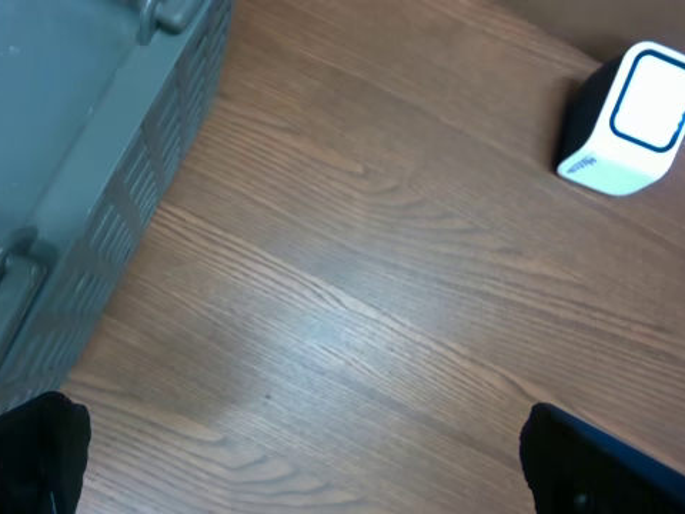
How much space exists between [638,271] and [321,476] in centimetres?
39.8

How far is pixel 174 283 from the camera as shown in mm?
402

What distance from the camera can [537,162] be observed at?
516 mm

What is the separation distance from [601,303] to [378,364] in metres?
0.25

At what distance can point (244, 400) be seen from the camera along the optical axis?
1.317ft

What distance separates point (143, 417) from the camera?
378 millimetres

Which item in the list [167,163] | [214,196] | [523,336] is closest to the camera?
[167,163]

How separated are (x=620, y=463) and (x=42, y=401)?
9.7cm

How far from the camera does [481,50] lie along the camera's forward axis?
20.56 inches

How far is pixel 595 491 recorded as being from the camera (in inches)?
3.08

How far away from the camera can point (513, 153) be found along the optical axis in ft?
1.68

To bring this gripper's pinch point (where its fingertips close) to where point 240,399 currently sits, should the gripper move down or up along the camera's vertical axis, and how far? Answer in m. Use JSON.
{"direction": "down", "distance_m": 0.091}

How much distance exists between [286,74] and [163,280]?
0.772ft

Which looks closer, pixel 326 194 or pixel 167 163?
pixel 167 163

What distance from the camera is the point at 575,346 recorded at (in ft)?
1.61

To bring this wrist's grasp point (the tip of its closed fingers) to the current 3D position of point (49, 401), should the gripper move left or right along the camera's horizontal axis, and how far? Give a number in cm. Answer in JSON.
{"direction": "left", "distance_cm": 4.6}

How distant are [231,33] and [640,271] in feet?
1.63

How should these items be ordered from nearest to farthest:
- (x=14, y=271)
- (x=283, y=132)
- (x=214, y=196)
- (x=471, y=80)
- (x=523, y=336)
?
(x=14, y=271) → (x=214, y=196) → (x=283, y=132) → (x=523, y=336) → (x=471, y=80)

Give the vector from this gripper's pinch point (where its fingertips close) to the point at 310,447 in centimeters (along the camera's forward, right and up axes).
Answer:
(31.5, -2.0, -13.5)

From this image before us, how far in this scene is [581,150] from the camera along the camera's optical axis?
18.66 inches

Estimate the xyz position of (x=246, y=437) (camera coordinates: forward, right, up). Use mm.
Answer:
(397, -84, -157)

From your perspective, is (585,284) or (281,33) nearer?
(281,33)

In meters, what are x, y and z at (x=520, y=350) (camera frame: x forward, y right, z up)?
(0.475, 0.175, -0.093)

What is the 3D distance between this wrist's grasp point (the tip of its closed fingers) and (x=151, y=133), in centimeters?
19.2

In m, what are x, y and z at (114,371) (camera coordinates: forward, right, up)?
(0.378, -0.194, -0.098)

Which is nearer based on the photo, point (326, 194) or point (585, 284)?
point (326, 194)

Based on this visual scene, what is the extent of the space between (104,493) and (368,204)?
344 mm
